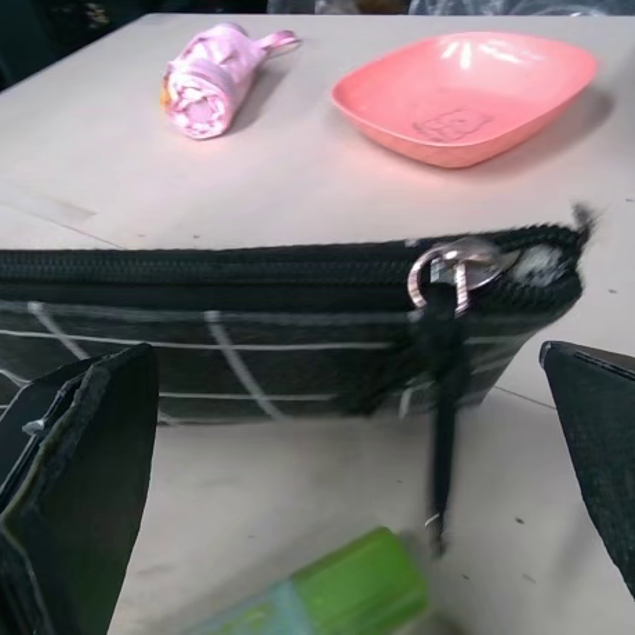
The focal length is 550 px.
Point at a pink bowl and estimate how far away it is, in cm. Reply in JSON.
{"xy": [450, 100], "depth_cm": 36.6}
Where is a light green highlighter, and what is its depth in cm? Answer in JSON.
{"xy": [365, 590], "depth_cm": 15.8}
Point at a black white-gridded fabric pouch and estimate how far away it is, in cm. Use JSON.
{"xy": [401, 330], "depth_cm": 9.8}
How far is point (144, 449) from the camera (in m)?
0.091
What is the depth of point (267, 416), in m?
0.165
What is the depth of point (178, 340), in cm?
11.2
